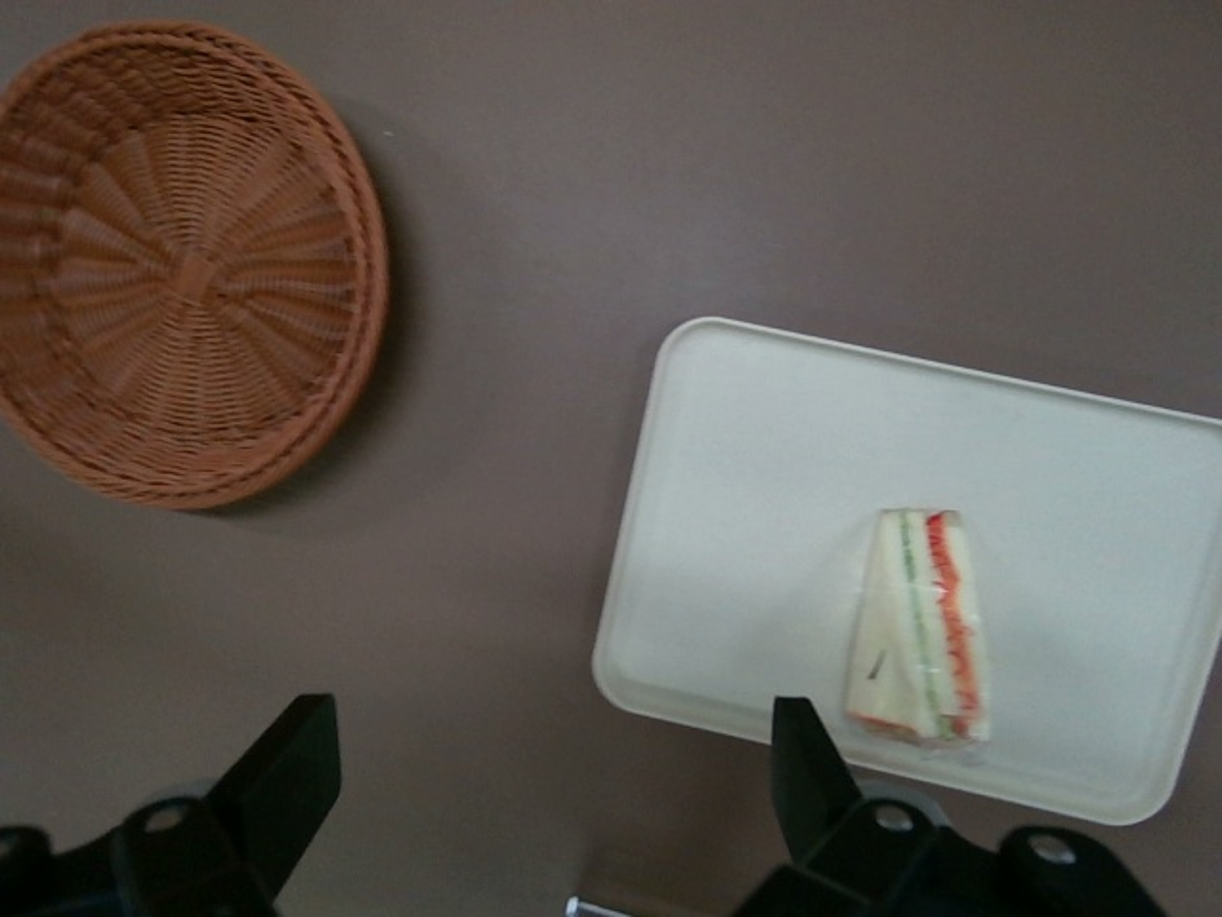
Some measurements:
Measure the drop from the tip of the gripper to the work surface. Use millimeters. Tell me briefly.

The fingertips are 330 mm off the work surface.

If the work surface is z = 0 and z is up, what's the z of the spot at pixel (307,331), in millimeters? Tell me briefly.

The spot at pixel (307,331) is 15 mm above the work surface.

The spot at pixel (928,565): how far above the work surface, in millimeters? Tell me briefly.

Relative to the work surface, the height of the spot at pixel (928,565) is 35 mm.

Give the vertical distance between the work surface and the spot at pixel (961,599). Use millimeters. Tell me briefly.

Relative to the work surface, the height of the spot at pixel (961,599) is 51 mm.

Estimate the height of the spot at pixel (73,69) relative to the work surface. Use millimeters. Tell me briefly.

Measured up from the work surface, the spot at pixel (73,69) is at 50 mm.

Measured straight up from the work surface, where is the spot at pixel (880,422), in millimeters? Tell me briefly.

The spot at pixel (880,422) is 0 mm above the work surface.

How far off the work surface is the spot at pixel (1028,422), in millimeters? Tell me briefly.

The spot at pixel (1028,422) is 0 mm above the work surface.

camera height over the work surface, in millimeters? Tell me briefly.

The lens's height over the work surface is 486 mm.

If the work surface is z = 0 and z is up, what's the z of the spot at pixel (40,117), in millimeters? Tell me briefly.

The spot at pixel (40,117) is 42 mm above the work surface.

